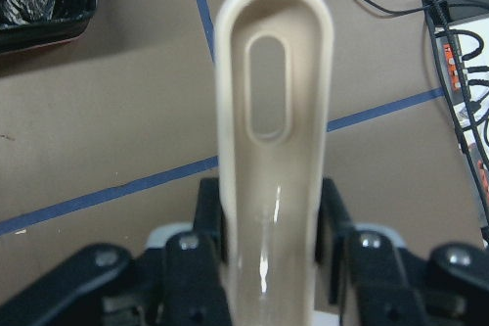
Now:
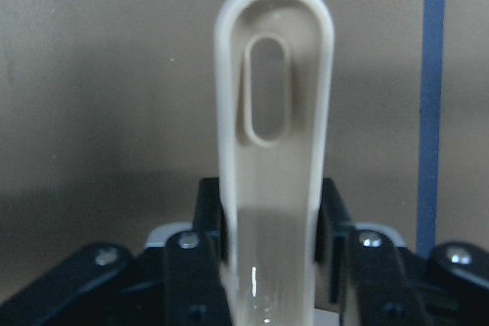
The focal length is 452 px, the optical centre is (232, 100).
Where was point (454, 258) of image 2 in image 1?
on the gripper
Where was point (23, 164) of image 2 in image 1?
out of view
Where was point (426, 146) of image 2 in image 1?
hidden
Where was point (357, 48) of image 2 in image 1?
hidden
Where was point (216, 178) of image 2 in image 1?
on the gripper
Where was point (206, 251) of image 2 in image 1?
on the gripper
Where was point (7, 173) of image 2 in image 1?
out of view
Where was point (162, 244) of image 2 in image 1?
on the gripper
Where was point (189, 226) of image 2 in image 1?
on the gripper
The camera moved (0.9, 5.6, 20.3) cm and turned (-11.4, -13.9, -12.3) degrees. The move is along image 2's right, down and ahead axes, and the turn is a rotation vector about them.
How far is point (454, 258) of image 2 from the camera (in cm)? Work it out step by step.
In image 1: it moves with the camera, so can't triangulate
Estimated depth ≈ 10.3 cm
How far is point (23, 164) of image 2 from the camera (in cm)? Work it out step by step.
In image 1: out of view, so can't triangulate
Estimated depth ≈ 20.4 cm
